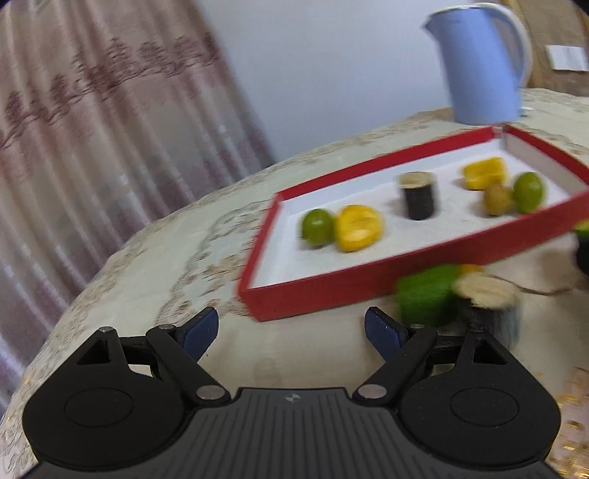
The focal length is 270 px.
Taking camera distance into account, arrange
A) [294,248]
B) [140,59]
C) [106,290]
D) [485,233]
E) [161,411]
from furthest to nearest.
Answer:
1. [140,59]
2. [106,290]
3. [294,248]
4. [485,233]
5. [161,411]

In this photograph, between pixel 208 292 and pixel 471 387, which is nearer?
pixel 471 387

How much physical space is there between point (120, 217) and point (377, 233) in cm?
92.2

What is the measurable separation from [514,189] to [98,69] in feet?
4.192

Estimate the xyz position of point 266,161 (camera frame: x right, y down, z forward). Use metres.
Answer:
(-0.138, -0.438, 1.411)

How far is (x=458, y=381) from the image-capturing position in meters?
0.056

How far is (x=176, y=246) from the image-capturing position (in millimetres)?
460

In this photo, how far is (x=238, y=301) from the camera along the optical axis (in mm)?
244

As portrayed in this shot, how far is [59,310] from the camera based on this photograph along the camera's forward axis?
0.573 meters

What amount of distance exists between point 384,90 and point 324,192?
0.962 metres

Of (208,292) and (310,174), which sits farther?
(310,174)

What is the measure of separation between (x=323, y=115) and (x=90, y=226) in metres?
1.073

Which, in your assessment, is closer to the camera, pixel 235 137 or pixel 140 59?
pixel 140 59

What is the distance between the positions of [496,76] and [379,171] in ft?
1.094

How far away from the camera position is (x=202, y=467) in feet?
0.118

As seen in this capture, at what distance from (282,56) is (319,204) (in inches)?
42.73

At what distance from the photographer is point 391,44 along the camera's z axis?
0.852 meters

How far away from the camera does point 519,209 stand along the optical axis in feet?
0.559

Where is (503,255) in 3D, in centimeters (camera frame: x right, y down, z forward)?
(14.2, 0.7, 14.6)

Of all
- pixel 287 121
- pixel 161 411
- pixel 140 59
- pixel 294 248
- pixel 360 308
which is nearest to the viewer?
pixel 161 411

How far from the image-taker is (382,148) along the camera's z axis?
17.95 inches

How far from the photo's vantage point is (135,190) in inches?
33.91

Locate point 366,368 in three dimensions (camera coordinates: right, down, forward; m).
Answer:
(0.041, 0.068, 0.138)
